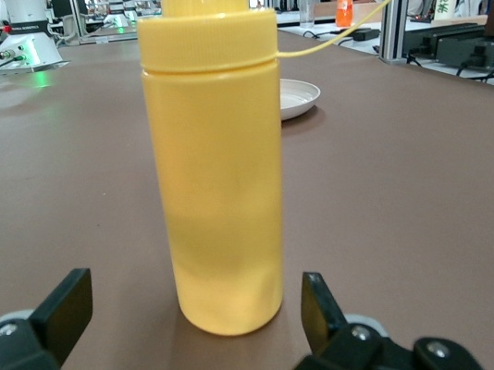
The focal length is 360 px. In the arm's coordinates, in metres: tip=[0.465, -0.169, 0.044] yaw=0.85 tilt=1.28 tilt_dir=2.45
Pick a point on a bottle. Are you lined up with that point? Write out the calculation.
Bottle: pixel (209, 78)
Spot straight below the gripper: (211, 355)
Error right in the picture ~ 0.015 m
Error up in the picture ~ 0.006 m
Picture right, in the arm's axes = (cos(yaw), sin(yaw)) = (cos(0.85), sin(0.85)) = (0.660, 0.751)
Picture up, in the arm's axes = (-sin(yaw), cos(yaw)) = (-0.751, 0.660)
Move = error right * picture right + error up * picture up = 0.015 * (0.660, 0.751) + 0.006 * (-0.751, 0.660) = (0.005, 0.015) m
New position = tip + move = (0.465, -0.169) + (0.005, 0.015) = (0.470, -0.154) m
Length of the move = sqrt(0.005**2 + 0.015**2) = 0.016 m
Lined up (within 0.02 m)? 0.016 < 0.02, so yes
